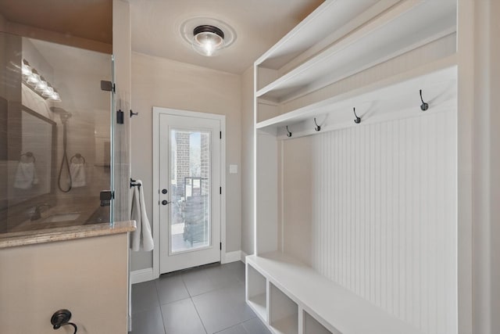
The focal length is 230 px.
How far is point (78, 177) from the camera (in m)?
1.704
